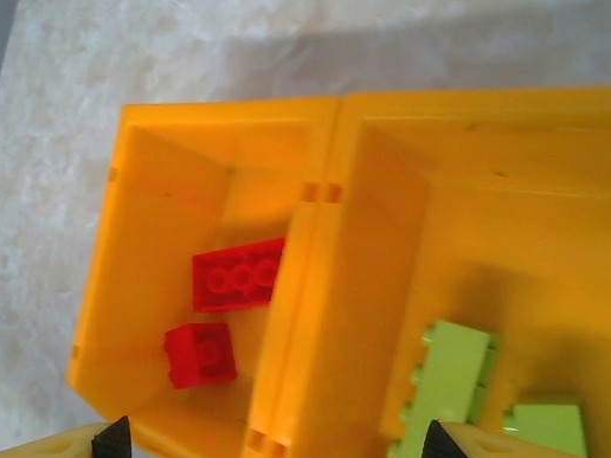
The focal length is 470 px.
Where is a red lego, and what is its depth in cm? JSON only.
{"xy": [233, 277], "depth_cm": 24.4}
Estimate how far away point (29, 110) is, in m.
0.441
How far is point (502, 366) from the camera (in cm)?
18.9
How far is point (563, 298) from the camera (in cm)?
17.9
